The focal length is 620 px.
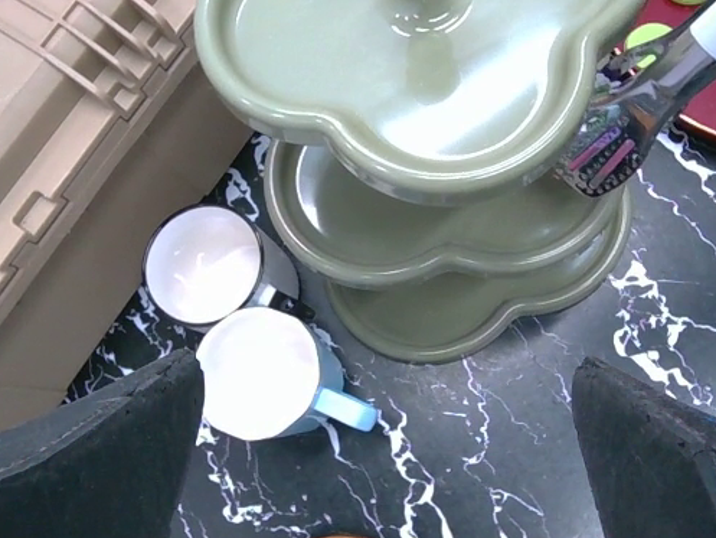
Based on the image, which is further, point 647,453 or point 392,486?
point 392,486

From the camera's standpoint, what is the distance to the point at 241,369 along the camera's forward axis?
0.39 m

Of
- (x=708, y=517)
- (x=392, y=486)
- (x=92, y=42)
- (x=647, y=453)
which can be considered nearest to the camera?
(x=708, y=517)

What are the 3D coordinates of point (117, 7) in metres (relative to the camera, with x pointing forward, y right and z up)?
(0.359, -0.134, 0.145)

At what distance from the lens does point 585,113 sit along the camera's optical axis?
0.816 ft

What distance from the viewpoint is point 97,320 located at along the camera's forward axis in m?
0.51

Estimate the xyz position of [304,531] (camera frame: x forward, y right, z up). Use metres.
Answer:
(0.469, -0.040, -0.199)

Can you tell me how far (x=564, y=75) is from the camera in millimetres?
253

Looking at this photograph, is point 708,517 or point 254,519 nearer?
point 708,517

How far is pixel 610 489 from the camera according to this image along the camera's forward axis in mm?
119

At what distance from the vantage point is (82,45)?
0.36m

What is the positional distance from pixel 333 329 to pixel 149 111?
0.698 ft

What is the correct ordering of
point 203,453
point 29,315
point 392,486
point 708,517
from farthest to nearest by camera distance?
point 203,453
point 392,486
point 29,315
point 708,517

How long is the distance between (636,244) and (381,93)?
0.965ft

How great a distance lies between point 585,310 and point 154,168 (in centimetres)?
33.7

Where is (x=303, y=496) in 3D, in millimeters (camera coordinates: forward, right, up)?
(475, -41, -175)

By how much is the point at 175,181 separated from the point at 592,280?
1.079 ft

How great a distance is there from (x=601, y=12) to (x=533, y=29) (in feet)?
0.09

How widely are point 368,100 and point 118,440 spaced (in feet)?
0.65

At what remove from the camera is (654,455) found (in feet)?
0.32

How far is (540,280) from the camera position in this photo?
45.9 centimetres

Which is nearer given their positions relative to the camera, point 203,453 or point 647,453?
point 647,453

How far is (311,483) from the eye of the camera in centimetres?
47.7
